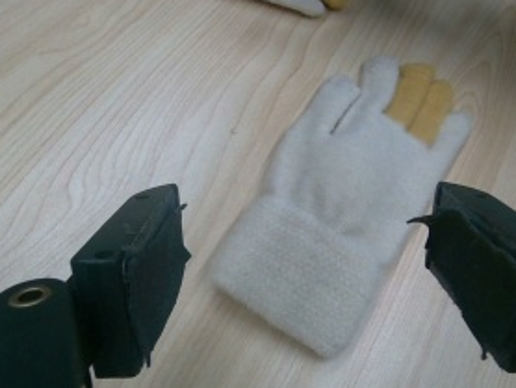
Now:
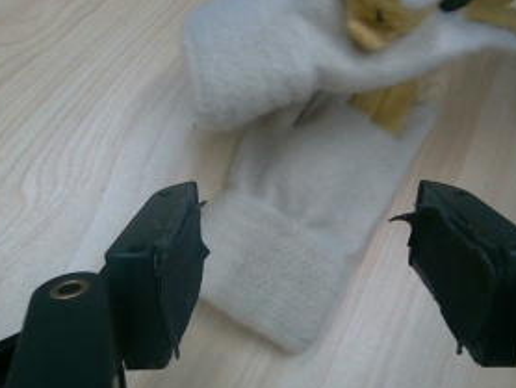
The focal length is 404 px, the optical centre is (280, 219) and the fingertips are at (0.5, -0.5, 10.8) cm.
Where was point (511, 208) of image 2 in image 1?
out of view
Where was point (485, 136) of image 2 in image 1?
out of view
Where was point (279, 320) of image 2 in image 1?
[313, 325]
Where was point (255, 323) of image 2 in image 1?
[289, 327]
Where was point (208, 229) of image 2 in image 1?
[246, 234]
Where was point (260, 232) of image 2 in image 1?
[296, 238]
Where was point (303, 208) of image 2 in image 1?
[339, 216]
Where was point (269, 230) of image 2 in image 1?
[305, 236]
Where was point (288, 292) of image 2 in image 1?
[322, 298]
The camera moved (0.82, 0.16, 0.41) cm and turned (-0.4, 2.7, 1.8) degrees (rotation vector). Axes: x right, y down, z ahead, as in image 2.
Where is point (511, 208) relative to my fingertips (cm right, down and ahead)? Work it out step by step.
Same point in image 1: out of view, so can't triangulate
Depth ≈ 25.5 cm
Right of the camera = (x - centre x) * depth / focal length = (511 - 280) * 25.5 / 404 = 14.6 cm
Down from the camera = (y - centre y) * depth / focal length = (208 - 219) * 25.5 / 404 = -0.7 cm
From the fingertips = (right, down, depth) - fingertips = (14.6, -0.7, 25.5) - (0.5, -0.5, 10.8) = (14.1, -0.2, 14.7) cm
Between the fingers? no
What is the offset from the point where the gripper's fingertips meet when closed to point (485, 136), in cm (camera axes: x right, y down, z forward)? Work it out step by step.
Same point in image 1: out of view, so can't triangulate
Depth ≈ 27.6 cm
Right of the camera = (x - centre x) * depth / focal length = (485 - 280) * 27.6 / 404 = 14.0 cm
Down from the camera = (y - centre y) * depth / focal length = (136 - 219) * 27.6 / 404 = -5.7 cm
From the fingertips = (right, down, depth) - fingertips = (14.0, -5.7, 27.6) - (0.5, -0.5, 10.8) = (13.5, -5.2, 16.8) cm
Between the fingers? no
